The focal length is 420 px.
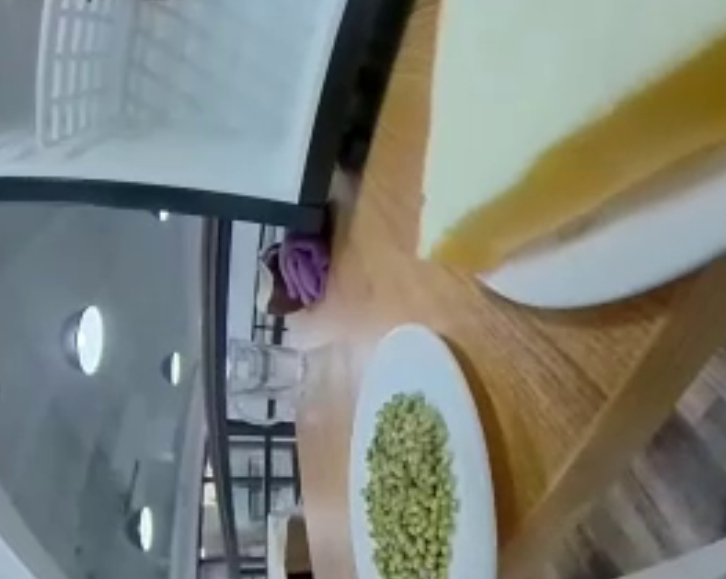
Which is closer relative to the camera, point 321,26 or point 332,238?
point 321,26

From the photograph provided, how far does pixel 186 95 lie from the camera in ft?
1.567

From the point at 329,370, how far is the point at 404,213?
0.205 meters

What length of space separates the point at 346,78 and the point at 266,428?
1.520 metres

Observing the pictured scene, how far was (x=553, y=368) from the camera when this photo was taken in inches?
4.21

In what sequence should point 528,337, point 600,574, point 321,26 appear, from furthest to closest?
1. point 600,574
2. point 321,26
3. point 528,337

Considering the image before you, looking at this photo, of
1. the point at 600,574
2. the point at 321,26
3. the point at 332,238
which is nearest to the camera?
the point at 321,26

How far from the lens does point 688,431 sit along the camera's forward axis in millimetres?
664

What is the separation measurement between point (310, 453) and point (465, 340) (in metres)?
0.391

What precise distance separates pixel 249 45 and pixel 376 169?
269mm

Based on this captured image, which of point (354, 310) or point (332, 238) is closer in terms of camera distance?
point (354, 310)

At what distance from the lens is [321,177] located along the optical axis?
0.341 m

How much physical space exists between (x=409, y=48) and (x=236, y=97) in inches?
10.49

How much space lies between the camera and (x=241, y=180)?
34.6 centimetres

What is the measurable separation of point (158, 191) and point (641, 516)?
105.7cm

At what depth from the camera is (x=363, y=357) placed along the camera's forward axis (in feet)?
0.989

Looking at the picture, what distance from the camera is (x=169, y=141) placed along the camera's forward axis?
0.406 m

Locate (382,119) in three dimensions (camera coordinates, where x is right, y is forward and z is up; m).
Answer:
(0.011, 0.326, 0.130)

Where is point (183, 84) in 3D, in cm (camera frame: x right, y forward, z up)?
(-20.4, 47.2, 23.3)

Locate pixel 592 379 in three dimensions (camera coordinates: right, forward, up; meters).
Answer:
(0.056, 0.091, -0.020)

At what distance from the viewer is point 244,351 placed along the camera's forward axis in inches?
22.34

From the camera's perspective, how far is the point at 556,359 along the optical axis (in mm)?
106

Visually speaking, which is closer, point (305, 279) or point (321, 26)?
point (321, 26)
